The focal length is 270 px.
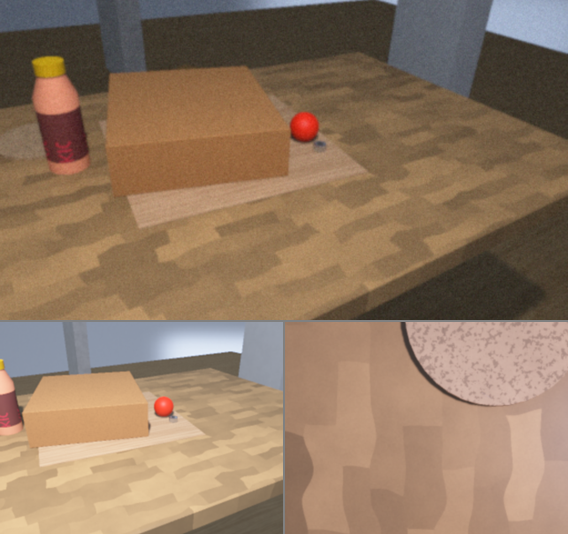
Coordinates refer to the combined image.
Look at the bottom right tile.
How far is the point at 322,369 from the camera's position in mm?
170

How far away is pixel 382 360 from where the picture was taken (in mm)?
166

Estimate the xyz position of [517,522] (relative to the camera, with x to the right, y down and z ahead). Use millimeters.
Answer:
(54, 55, 149)

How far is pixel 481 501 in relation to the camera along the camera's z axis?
15.3 centimetres

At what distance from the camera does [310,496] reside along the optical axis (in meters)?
0.168

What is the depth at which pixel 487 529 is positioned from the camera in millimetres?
152

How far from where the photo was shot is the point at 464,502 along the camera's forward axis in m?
0.155

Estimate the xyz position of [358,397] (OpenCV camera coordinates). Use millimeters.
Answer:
(-38, -17, 167)

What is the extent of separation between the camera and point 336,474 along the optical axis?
0.546 feet

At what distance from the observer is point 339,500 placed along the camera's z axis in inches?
6.51

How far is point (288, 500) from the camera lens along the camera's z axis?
6.68 inches
